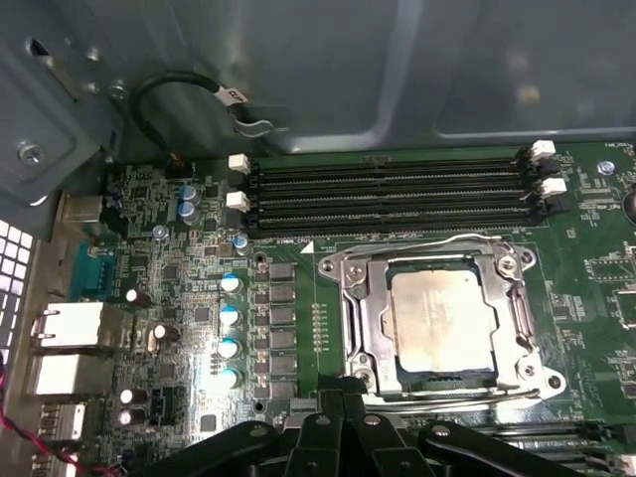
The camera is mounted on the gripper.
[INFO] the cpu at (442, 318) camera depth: 0.172 metres
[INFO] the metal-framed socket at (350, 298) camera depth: 0.179 metres
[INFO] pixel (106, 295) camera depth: 0.184 metres
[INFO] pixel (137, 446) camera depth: 0.162 metres
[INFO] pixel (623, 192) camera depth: 0.199 metres
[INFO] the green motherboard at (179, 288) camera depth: 0.187 metres
